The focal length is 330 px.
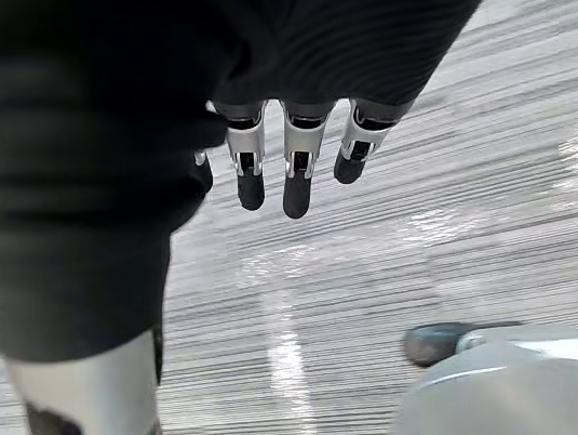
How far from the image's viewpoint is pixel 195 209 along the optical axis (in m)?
0.063

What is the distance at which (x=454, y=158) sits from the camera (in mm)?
514

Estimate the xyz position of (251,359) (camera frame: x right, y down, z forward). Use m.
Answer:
(-0.066, 0.247, 0.555)

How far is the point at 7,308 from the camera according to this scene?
0.143 ft

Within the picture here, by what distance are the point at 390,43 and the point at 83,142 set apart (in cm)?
5.8

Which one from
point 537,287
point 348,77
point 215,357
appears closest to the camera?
point 348,77

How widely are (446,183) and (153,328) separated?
53.0 centimetres

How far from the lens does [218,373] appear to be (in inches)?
22.39

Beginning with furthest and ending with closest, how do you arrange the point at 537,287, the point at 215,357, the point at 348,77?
the point at 215,357 > the point at 537,287 > the point at 348,77

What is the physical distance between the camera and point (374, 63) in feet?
0.229

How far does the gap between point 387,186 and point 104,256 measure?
52.4 centimetres

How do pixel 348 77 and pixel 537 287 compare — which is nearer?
pixel 348 77

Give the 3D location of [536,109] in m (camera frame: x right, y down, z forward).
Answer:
(0.364, -0.158, 0.497)

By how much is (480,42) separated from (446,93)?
9.5cm

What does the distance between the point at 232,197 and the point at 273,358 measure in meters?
0.295

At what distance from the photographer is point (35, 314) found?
0.045 metres

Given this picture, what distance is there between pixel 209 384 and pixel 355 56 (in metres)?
0.626

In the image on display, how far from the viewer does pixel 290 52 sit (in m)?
0.062

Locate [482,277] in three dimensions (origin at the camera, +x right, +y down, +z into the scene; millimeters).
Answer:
(278, 87, 480)

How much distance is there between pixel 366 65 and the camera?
0.070 m

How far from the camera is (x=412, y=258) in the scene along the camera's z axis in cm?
50.7

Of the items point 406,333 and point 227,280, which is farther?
point 227,280
